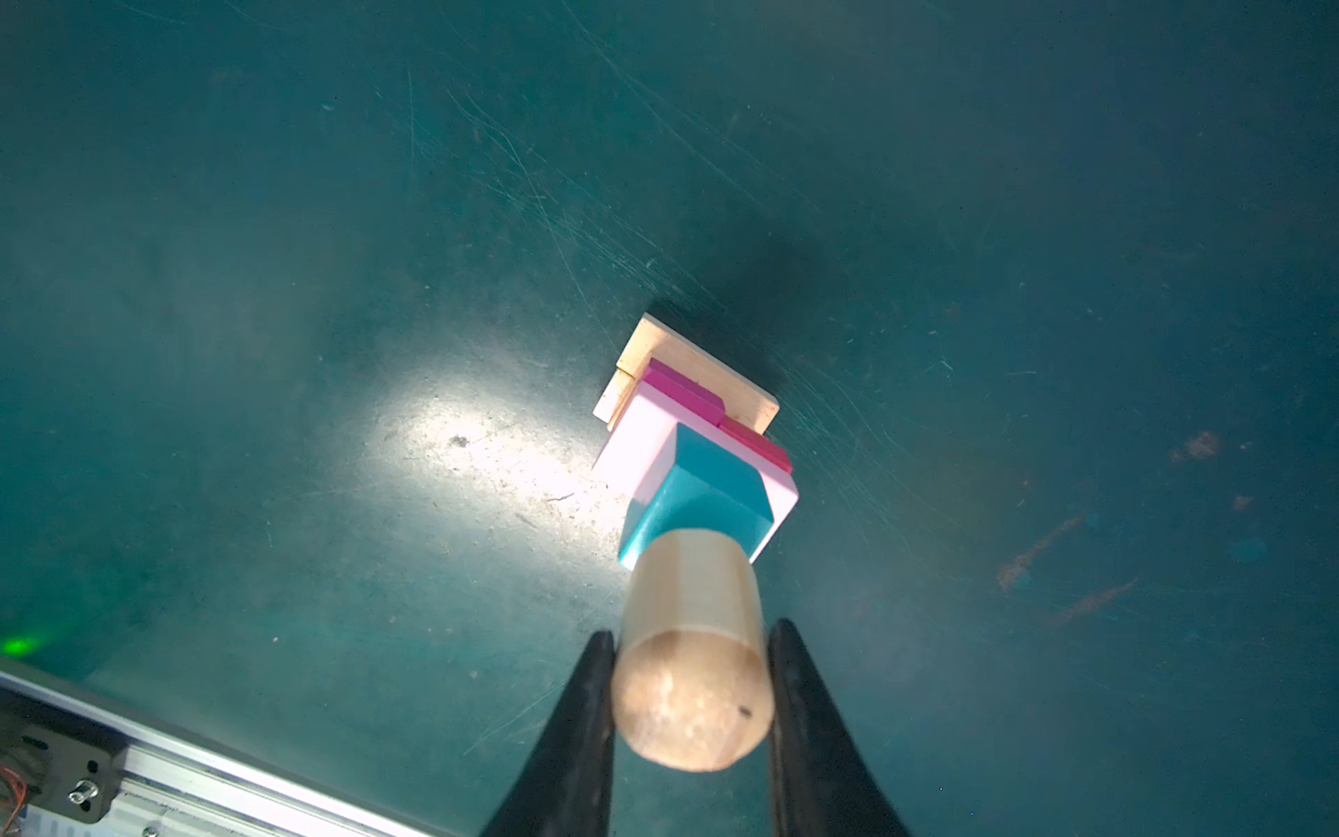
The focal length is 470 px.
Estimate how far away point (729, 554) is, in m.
0.098
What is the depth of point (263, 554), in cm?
26.2
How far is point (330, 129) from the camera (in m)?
0.204
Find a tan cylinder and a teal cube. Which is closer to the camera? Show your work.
Tan cylinder: at (694, 707), depth ≈ 7.8 cm
Teal cube: at (708, 492), depth ≈ 11.6 cm
Depths: 7.8 < 11.6
Answer: tan cylinder
